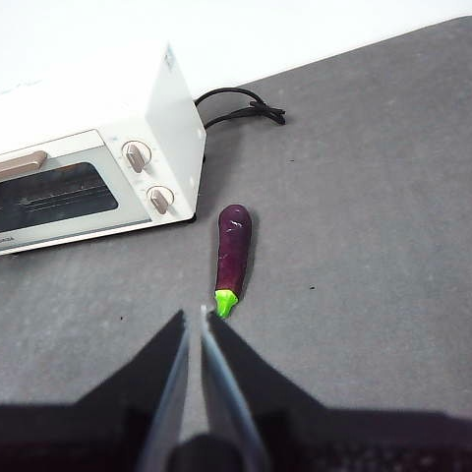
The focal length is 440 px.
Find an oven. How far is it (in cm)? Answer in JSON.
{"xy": [74, 128], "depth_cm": 53.6}
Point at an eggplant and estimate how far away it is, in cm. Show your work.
Pixel: (231, 251)
Edge pixels: (217, 260), (247, 262)
Span in pixels = sqrt((247 - 217)^2 + (262 - 260)^2) = 30 px
True span: about 3.8 cm
Distance = focal length * true span / span in pixels = 440 * 3.8 / 30 = 55.7 cm
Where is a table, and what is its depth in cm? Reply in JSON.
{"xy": [369, 197], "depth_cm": 57.8}
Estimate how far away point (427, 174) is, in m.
0.569
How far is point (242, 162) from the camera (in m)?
0.718
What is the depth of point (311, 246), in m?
0.555
